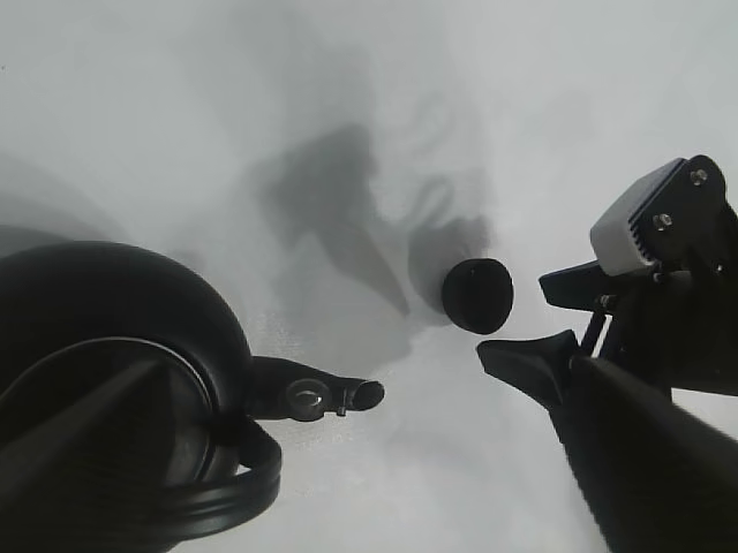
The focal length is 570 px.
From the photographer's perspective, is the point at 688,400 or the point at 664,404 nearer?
the point at 664,404

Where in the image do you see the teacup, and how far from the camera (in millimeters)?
(477, 295), 378 millimeters

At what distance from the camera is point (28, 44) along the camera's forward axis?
0.261m

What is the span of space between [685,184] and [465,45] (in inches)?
8.47

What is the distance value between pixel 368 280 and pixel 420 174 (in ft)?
0.267

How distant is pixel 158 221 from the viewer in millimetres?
292

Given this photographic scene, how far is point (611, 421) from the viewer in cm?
10.2

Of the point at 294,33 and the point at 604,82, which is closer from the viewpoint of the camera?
the point at 294,33

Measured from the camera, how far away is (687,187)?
0.770 feet

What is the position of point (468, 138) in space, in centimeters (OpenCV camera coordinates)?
(7.3, -8.0, 40.6)

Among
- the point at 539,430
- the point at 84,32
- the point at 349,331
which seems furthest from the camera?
the point at 539,430

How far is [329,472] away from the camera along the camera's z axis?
13.75 inches

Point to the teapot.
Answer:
[104, 380]

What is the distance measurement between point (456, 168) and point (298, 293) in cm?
14.8

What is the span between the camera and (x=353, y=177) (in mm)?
356

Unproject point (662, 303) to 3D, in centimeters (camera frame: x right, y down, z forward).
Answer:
(12.7, 2.3, 24.8)

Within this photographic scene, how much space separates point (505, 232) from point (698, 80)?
29.3 centimetres

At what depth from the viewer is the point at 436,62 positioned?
0.390 metres

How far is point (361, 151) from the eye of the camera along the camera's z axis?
359mm
